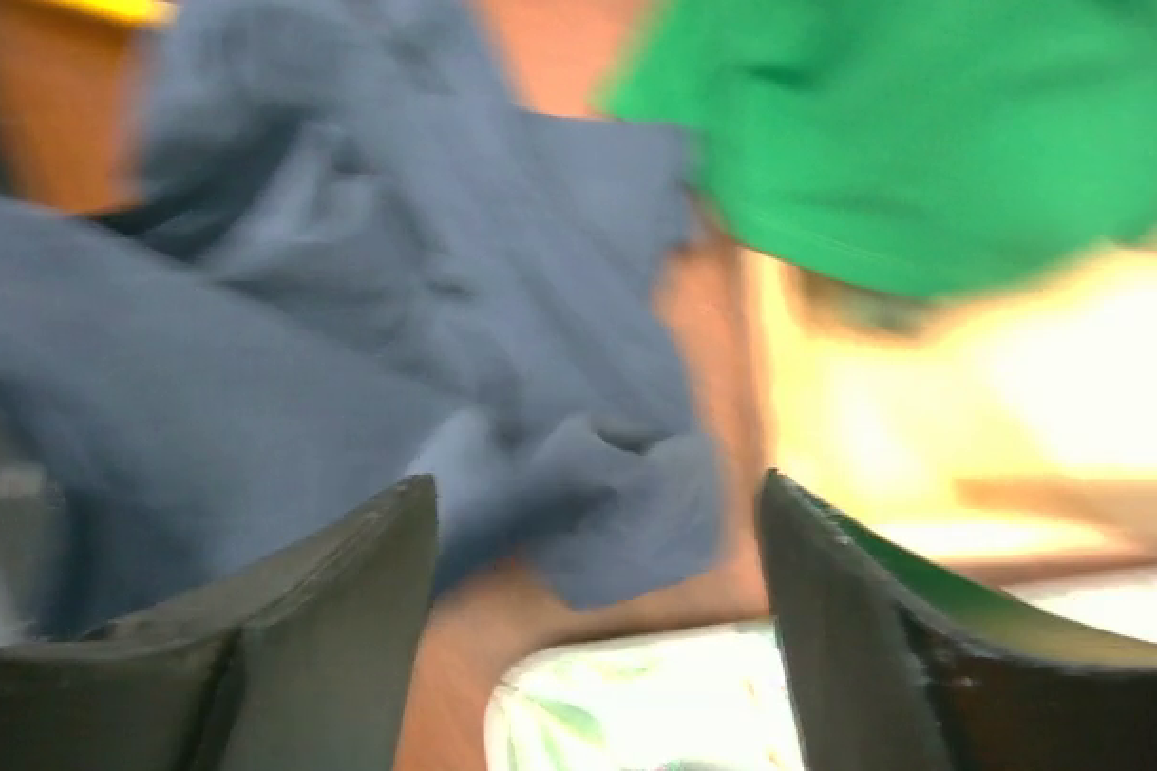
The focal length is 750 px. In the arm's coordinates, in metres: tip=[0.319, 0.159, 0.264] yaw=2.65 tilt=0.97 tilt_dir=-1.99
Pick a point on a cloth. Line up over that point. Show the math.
Cloth: pixel (931, 112)
Where the gripper would land: (646, 476)
Offset right in the image: about 0.122 m
Offset up in the image: about 0.150 m
Image right, in the arm's axes = (cos(yaw), sin(yaw)) = (cos(2.65), sin(2.65)) = (-0.882, 0.472)
Image up, in the arm's axes = (-sin(yaw), cos(yaw)) = (-0.472, -0.882)
Move = offset right * image right + offset up * image up = 0.122 * (-0.882, 0.472) + 0.150 * (-0.472, -0.882) = (-0.178, -0.075) m
Goal = tip + move = (0.319, 0.159) + (-0.178, -0.075) = (0.141, 0.084) m
Length of the move = sqrt((-0.178)^2 + (-0.075)^2) = 0.193 m
Lined up before moving (within 0.02 m)? 0.193 >= 0.02, so no
